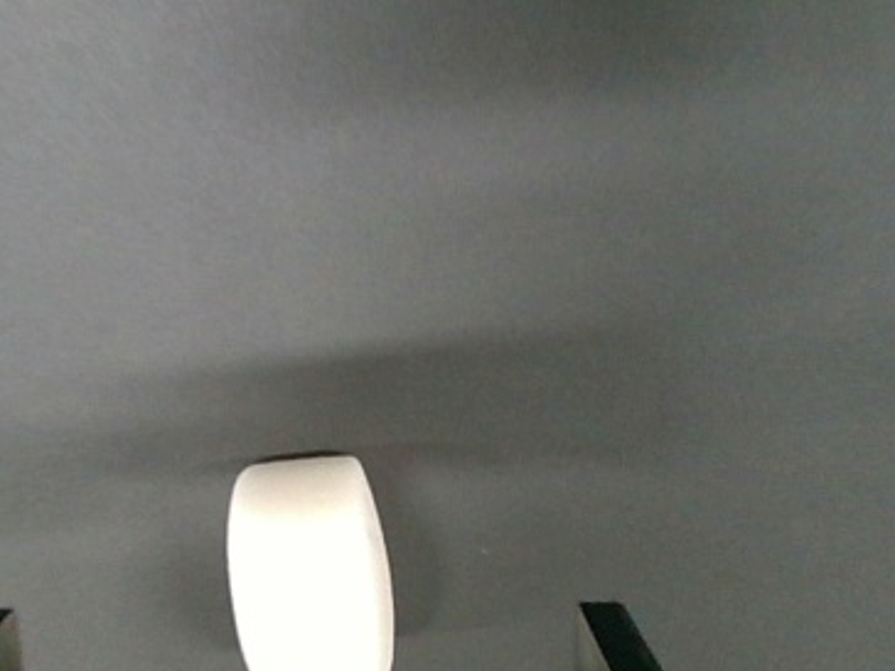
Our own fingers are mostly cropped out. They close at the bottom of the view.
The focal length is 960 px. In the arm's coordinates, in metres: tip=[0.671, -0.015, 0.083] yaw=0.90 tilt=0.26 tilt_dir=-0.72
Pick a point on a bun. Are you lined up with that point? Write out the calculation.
Bun: at (311, 576)
Where the gripper would land: (325, 427)
Gap right in the picture ≈ -0.002 m
Gap up in the picture ≈ -0.020 m
Picture right, in the arm's axes = (cos(yaw), sin(yaw)) = (cos(0.90), sin(0.90)) = (0.622, 0.783)
Picture up, in the arm's axes = (-sin(yaw), cos(yaw)) = (-0.783, 0.622)
Move = gap right × picture right + gap up × picture up = -0.002 × (0.622, 0.783) + (-0.020) × (-0.783, 0.622) = (0.014, -0.014) m
Goal = tip + move = (0.671, -0.015) + (0.014, -0.014) = (0.685, -0.029) m
Distance to move = √(0.014² + (-0.014)²) = 0.01980 m
Lined up (within 0.02 m)? 0.01980 < 0.02, so yes
